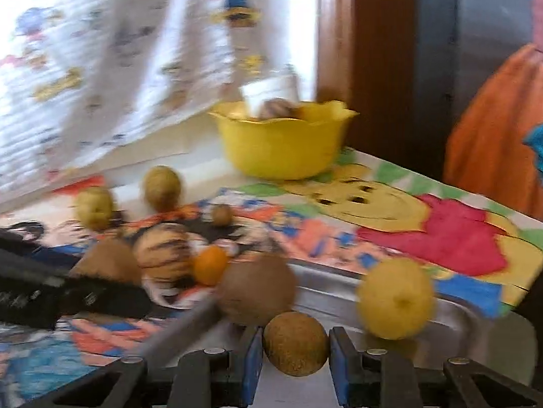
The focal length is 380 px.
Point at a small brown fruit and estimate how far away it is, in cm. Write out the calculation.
Location: (295, 342)
Edge pixels: (272, 319), (320, 368)
Apparent size = √((320 − 272)² + (368 − 319)²) = 69 px
Actual size ≈ 2.5 cm
Depth = focal length × actual size / apparent size = 380 × 2.5 / 69 = 13.8 cm
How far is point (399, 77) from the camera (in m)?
0.687
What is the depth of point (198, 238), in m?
0.386
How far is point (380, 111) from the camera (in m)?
0.684
